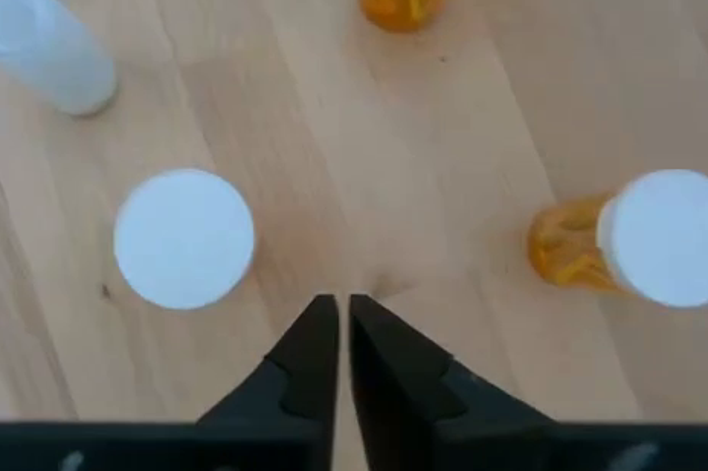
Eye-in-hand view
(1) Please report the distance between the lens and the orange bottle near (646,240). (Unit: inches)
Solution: 6.2 in or so.
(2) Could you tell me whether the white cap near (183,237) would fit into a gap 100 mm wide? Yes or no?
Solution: yes
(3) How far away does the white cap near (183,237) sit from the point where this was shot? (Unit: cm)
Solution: Estimated at 15.4 cm.
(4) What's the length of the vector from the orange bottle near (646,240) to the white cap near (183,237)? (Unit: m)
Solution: roughly 0.146 m
